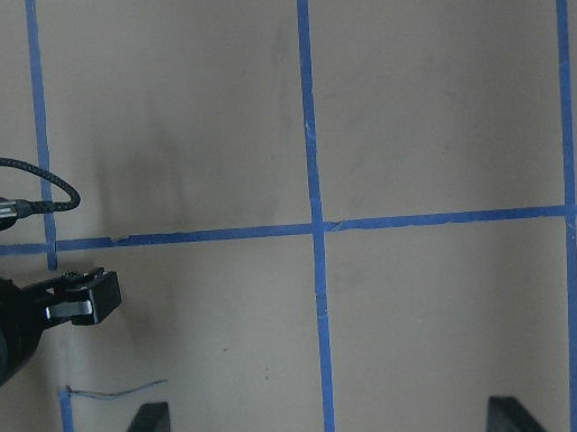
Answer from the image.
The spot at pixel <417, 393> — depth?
~495 mm

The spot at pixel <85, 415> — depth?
~488 mm

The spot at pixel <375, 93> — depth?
~477 mm

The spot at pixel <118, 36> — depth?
~468 mm

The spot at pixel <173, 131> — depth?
~475 mm

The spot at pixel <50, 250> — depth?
~478 mm

